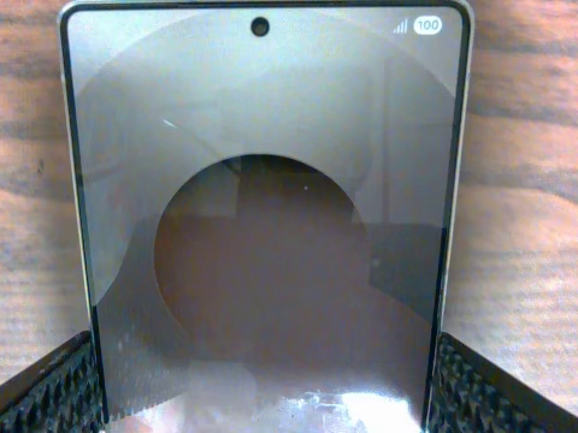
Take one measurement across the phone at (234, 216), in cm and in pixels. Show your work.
True size ≈ 8.1 cm
Opposite edges: (78, 217), (451, 215)
Size in pixels = √((451 − 78)² + (217 − 215)²) = 373 px
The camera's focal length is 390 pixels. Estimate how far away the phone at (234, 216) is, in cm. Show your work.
Depth = focal length × true size / size in pixels = 390 × 8.1 / 373 = 8.5 cm
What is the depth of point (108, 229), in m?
0.09
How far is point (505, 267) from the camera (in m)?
0.09
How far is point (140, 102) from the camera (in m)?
0.08
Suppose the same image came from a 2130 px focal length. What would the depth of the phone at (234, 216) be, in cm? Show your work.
Depth = focal length × true size / size in pixels = 2130 × 8.1 / 373 = 46.3 cm
